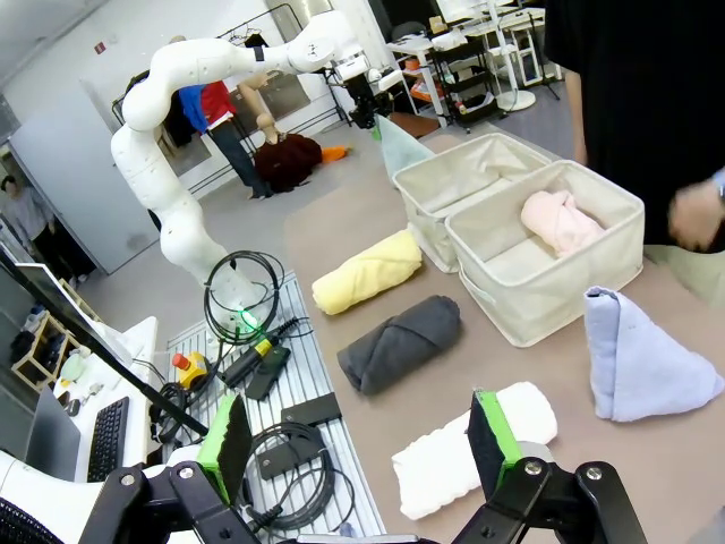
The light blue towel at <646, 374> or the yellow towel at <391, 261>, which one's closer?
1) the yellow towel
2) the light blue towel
2

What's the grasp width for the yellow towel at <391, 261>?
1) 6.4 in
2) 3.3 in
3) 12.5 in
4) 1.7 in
2

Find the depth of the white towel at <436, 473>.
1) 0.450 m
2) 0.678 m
1

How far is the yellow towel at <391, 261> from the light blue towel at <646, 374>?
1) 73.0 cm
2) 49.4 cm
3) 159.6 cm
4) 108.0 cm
2

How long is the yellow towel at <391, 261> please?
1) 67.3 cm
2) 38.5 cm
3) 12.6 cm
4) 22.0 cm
4

